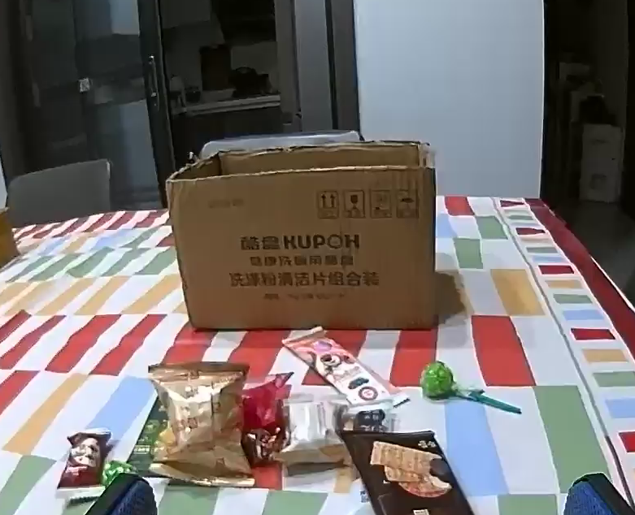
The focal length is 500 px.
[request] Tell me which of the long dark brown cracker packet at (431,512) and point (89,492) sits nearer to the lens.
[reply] the long dark brown cracker packet at (431,512)
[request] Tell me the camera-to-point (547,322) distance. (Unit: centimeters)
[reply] 44.0 centimeters
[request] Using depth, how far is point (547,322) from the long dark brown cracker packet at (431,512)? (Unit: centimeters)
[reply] 27.7 centimeters
